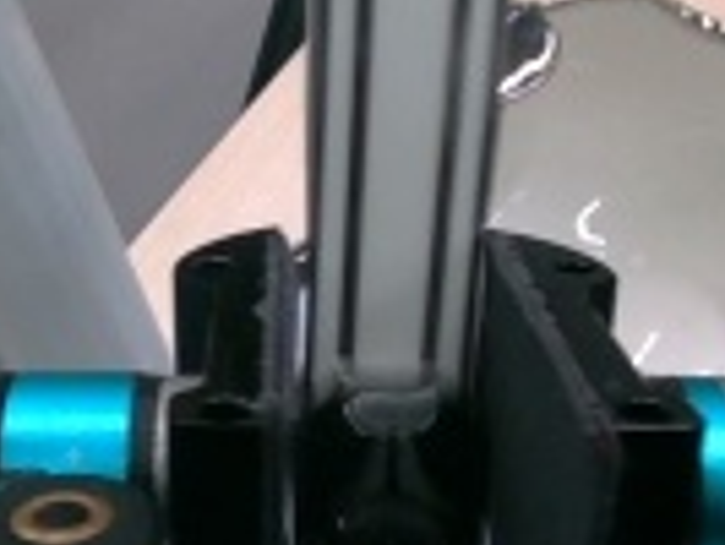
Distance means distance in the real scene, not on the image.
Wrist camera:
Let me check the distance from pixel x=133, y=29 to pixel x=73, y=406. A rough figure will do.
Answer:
157 cm.
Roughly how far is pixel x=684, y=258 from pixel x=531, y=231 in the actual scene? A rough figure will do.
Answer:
4 cm.
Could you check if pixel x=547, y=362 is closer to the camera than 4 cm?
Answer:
Nope.
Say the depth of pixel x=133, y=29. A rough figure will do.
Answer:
159 cm.
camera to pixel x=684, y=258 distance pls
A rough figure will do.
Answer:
35 cm.
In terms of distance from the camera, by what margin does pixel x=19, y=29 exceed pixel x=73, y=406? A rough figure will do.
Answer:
3 cm.
